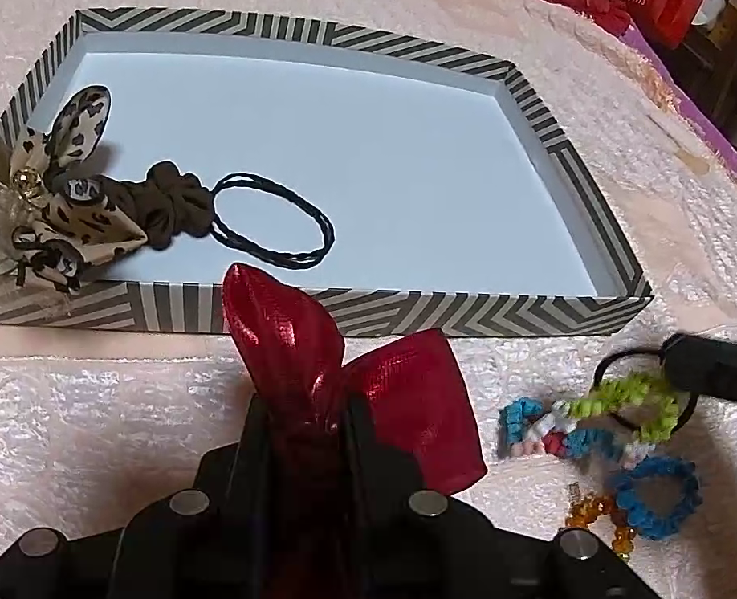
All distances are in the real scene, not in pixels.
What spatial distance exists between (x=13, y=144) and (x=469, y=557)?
252 mm

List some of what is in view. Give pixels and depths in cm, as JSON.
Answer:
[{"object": "striped tray", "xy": [473, 310], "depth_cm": 20.1}, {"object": "red bow", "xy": [421, 407], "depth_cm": 13.0}]

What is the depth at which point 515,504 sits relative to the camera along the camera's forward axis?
18.9 centimetres

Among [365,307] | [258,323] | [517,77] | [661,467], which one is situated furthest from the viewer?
[517,77]

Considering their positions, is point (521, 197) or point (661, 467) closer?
point (661, 467)

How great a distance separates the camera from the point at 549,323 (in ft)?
0.749

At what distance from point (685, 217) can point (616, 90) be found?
21.9 cm

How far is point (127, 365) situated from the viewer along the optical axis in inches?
6.84

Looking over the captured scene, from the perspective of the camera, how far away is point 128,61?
27.6 cm

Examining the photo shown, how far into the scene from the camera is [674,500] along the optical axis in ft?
0.692

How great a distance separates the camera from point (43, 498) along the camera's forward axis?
0.444 ft

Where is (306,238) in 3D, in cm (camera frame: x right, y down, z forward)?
(-2.9, -2.9, 23.3)

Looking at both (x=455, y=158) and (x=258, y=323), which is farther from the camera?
(x=455, y=158)

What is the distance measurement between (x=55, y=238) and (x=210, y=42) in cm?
22.8

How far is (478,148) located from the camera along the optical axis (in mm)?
320

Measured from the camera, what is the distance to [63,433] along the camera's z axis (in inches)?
5.93

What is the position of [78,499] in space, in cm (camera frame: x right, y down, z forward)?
(-9.9, 7.1, 14.0)

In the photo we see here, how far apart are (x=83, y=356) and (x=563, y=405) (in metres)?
0.201
